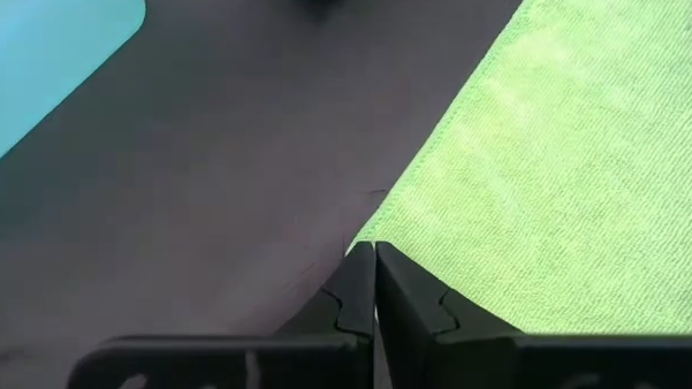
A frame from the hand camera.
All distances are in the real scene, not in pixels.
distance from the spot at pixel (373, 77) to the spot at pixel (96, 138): 186 millimeters
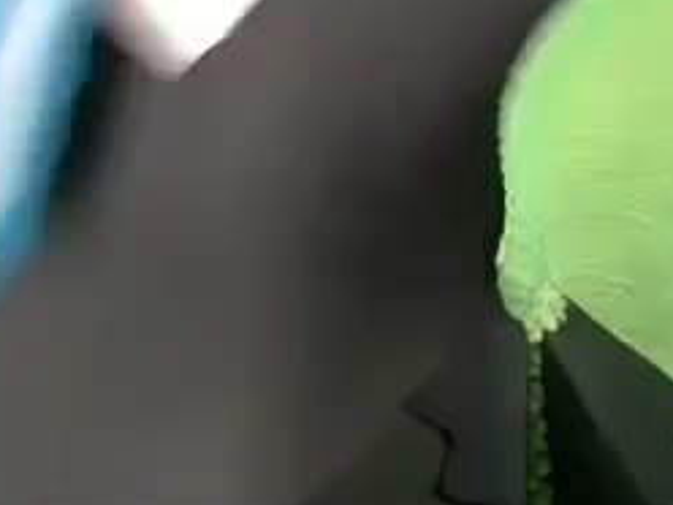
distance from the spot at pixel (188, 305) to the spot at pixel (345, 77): 59 millimeters
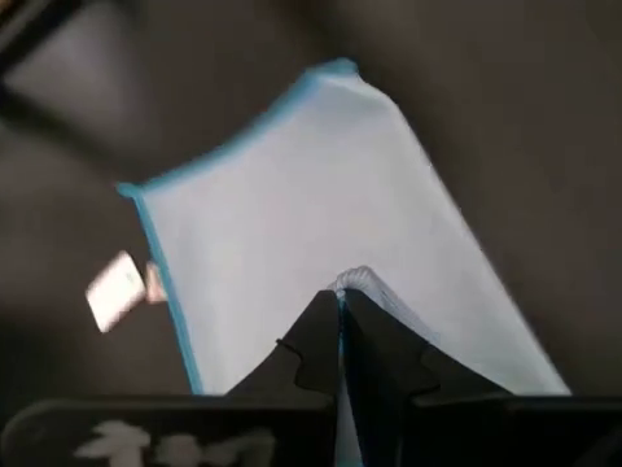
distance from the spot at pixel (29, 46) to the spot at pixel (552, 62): 481 millimeters
